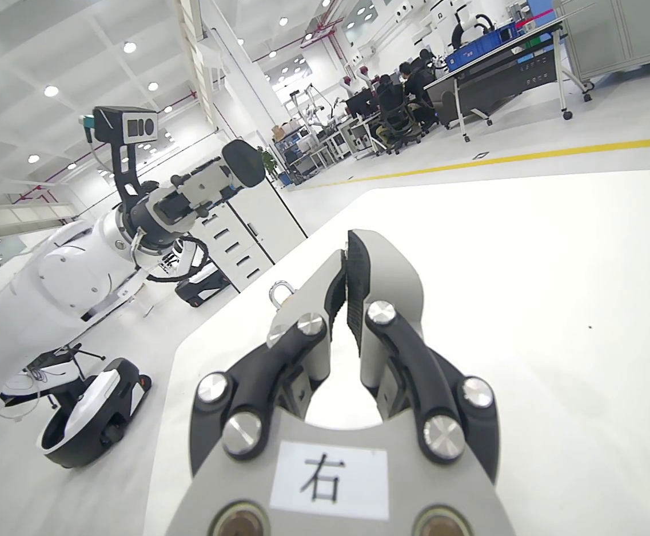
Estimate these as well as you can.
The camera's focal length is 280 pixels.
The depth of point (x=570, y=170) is 145.9 centimetres.
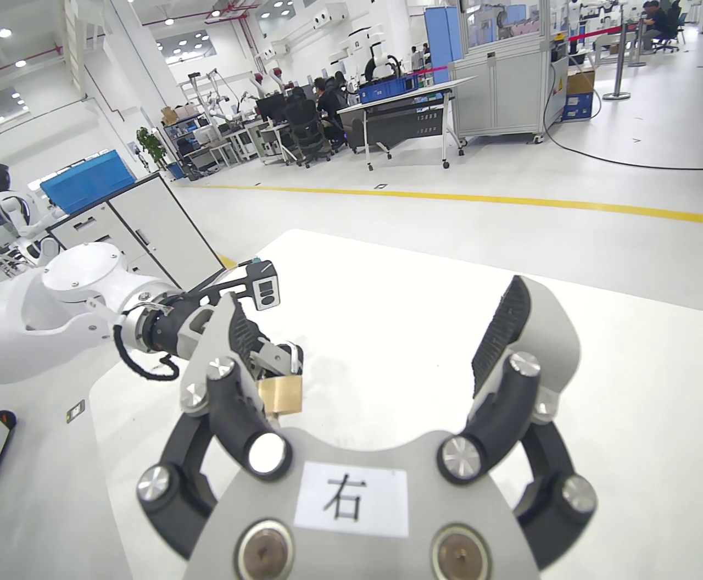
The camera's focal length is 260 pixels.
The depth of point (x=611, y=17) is 352.1 centimetres.
